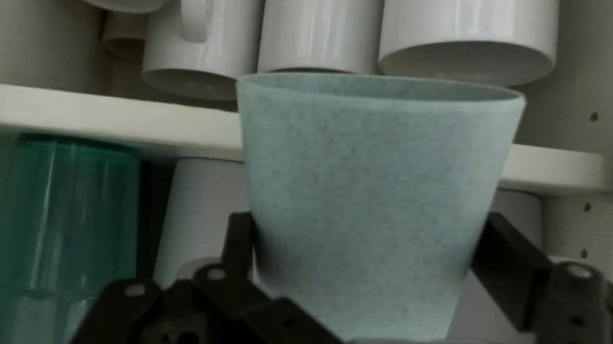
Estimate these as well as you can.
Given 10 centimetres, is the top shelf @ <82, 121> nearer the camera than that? No
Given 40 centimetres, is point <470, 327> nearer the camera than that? Yes
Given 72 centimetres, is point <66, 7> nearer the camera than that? Yes
